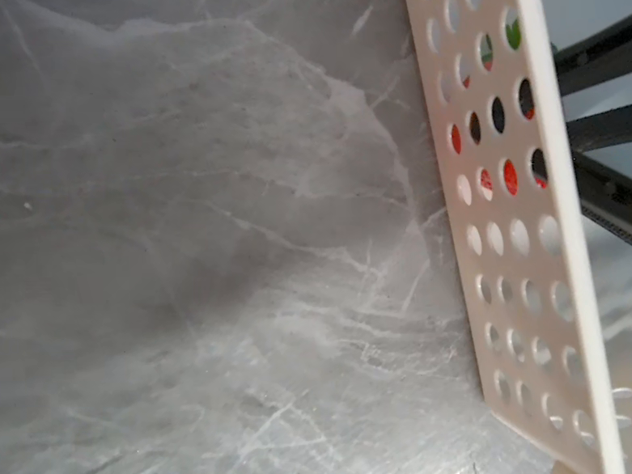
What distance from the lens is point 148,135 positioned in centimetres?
17.1

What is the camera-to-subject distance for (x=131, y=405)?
168 mm

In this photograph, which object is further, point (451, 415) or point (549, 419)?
point (451, 415)

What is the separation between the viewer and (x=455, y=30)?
146mm

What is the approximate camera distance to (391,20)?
0.182 metres

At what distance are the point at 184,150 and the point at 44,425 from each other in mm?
76

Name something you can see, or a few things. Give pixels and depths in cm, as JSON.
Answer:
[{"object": "basket wall", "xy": [494, 165], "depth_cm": 13.5}]

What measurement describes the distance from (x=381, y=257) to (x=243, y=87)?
0.062 metres

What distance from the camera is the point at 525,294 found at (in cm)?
13.1

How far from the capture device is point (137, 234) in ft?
0.557

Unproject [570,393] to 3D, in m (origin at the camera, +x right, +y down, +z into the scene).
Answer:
(0.059, 0.035, 0.116)

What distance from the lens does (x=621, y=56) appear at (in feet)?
0.426

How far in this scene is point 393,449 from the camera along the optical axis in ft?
0.580

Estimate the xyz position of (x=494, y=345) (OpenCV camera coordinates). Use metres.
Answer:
(0.056, 0.032, 0.162)

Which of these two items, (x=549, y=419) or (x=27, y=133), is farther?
(x=27, y=133)

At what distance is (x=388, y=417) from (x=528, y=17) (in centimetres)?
12.3

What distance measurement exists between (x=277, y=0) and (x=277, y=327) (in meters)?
0.092
